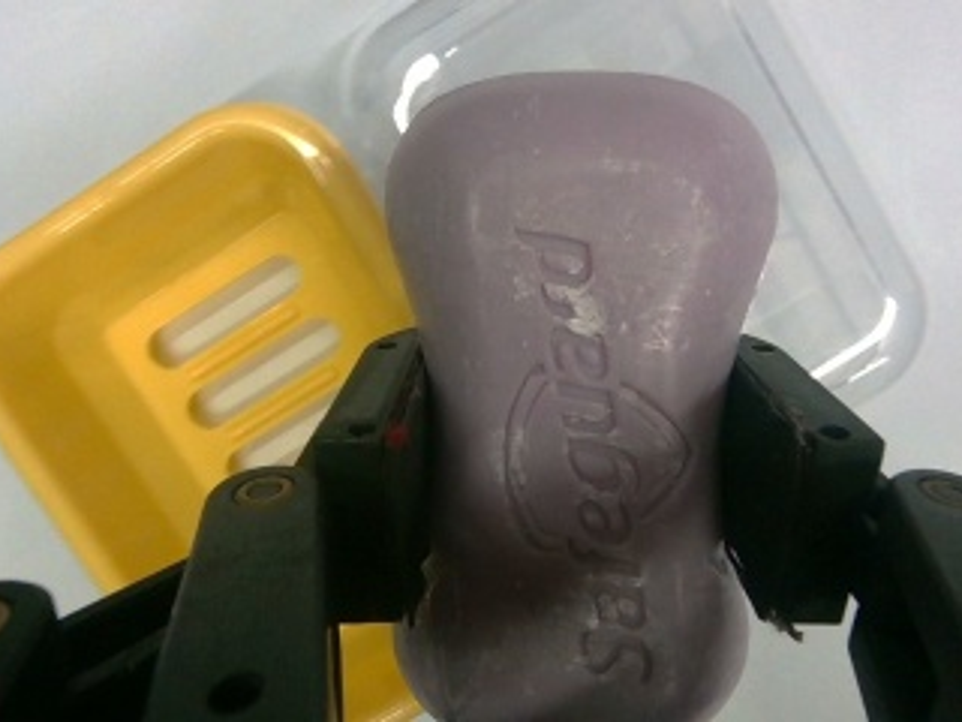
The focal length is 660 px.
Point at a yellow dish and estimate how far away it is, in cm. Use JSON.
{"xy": [160, 326], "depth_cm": 15.7}
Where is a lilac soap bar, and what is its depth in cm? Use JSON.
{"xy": [584, 197], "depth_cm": 6.6}
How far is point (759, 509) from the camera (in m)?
0.076
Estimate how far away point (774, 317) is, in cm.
16.3
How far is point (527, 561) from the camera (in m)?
0.071
